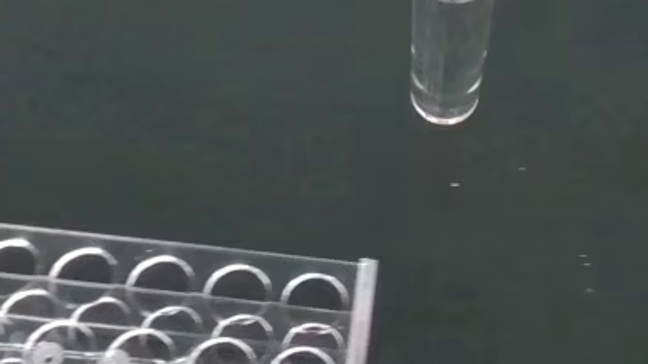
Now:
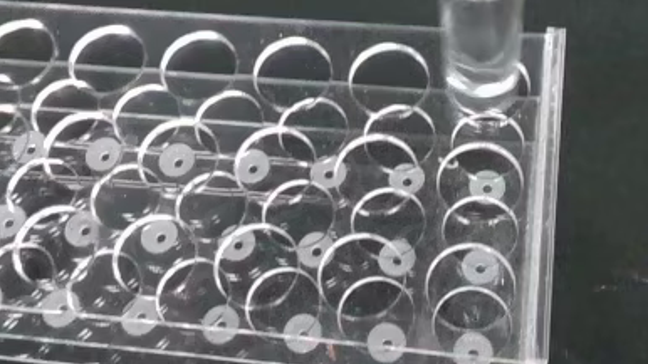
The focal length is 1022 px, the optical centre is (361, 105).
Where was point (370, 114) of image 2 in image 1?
[218, 321]
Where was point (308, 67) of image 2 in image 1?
[169, 279]
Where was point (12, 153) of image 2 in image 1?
out of view
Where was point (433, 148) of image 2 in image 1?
[268, 351]
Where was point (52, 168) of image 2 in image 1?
out of view
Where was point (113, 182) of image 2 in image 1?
out of view
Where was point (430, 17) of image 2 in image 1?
[274, 242]
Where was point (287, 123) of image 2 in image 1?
[148, 326]
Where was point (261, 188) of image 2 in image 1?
out of view
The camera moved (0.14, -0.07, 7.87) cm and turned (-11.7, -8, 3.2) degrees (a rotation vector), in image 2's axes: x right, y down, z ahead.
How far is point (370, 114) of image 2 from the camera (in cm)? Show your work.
In image 1: (218, 321)
Lens distortion: small
Corrected for the turn = (218, 321) rotated by (11.7, 8, -3.2) degrees = (370, 111)
Parallax in y = 111 - 114 = -3 px, too small to triangulate
Depth by eye ≈ 31.4 cm
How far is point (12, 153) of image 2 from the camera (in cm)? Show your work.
In image 1: out of view, so can't triangulate
Depth by eye ≈ 31.9 cm
